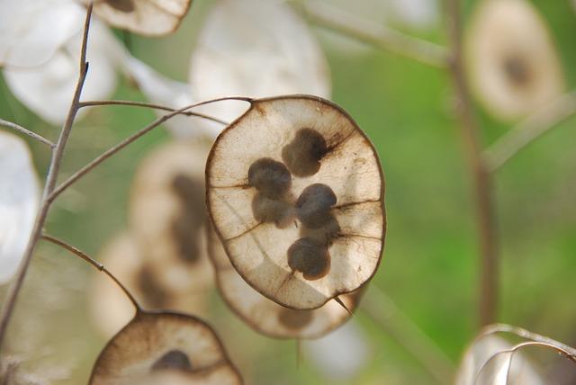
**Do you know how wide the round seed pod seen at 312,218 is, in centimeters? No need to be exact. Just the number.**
3

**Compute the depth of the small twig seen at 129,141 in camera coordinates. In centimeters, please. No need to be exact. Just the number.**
19

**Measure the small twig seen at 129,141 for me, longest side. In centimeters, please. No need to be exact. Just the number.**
4

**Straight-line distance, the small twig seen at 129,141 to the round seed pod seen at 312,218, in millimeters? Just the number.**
34

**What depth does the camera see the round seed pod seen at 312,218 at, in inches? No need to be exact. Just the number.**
8

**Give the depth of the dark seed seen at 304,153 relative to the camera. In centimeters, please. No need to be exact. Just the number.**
19

